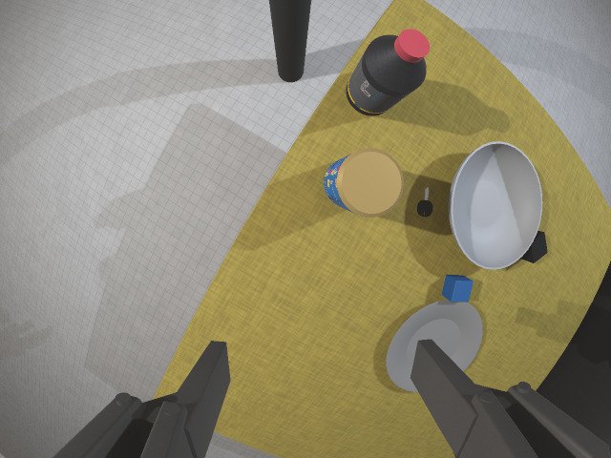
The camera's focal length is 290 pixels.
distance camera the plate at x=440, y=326 41.9 cm.
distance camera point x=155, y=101 90.2 cm.
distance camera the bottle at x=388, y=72 24.2 cm.
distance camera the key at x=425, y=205 38.8 cm.
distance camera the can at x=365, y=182 26.1 cm.
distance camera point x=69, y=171 91.8 cm.
